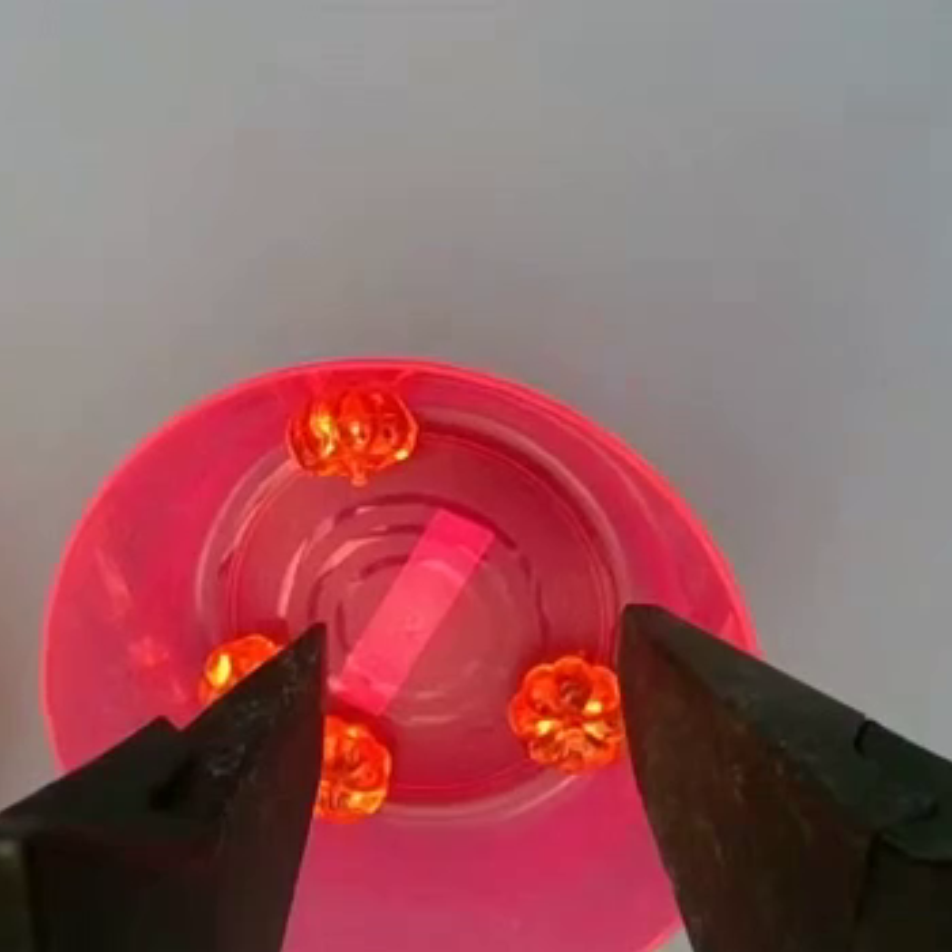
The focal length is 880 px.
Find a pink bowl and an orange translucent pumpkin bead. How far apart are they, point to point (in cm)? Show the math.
Pink bowl: at (469, 564), depth: about 18.3 cm
Orange translucent pumpkin bead: at (354, 754), depth: about 19.0 cm
Difference in the image plane: about 4.8 cm
Depth difference = 19.0 - 18.3 = 0.7 cm
Straight-line distance = sqrt(difference in the image plane^2 + depth difference^2) = sqrt(4.8^2 + 0.7^2) = 4.9 cm
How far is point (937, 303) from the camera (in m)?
0.161
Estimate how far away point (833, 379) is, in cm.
16.6
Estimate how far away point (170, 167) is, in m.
0.174
